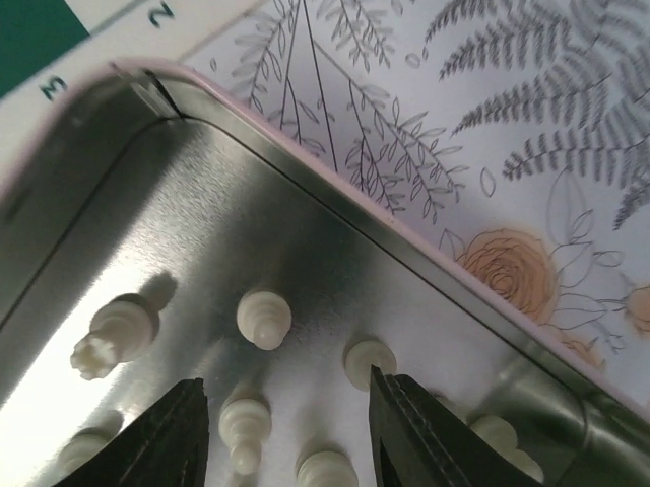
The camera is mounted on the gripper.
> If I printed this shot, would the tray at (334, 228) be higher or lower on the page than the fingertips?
Higher.
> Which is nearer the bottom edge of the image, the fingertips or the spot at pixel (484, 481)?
The spot at pixel (484, 481).
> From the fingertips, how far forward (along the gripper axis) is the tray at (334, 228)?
5.3 cm.
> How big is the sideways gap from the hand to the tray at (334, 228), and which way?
1.1 cm right.
